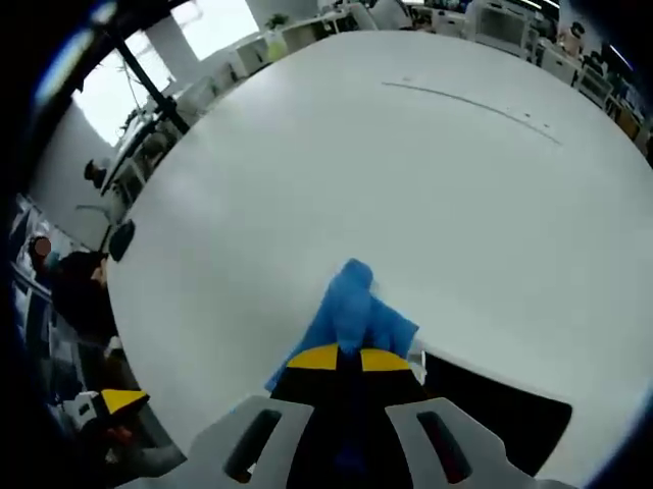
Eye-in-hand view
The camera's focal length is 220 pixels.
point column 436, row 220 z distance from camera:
157mm.
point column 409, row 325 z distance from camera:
111mm.
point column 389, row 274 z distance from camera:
150mm.
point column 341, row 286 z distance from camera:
120mm.
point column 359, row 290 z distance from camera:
118mm.
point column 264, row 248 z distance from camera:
184mm.
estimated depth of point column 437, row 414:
49mm.
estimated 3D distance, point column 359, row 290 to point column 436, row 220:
89mm.
